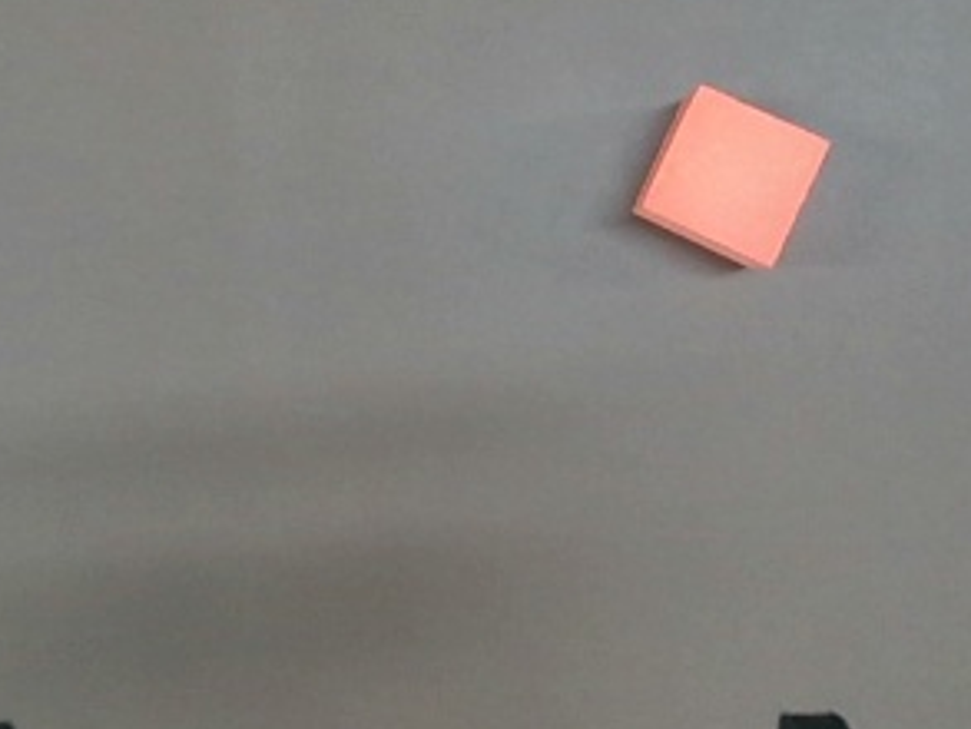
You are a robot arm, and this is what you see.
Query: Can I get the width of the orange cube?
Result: 0.068 m.
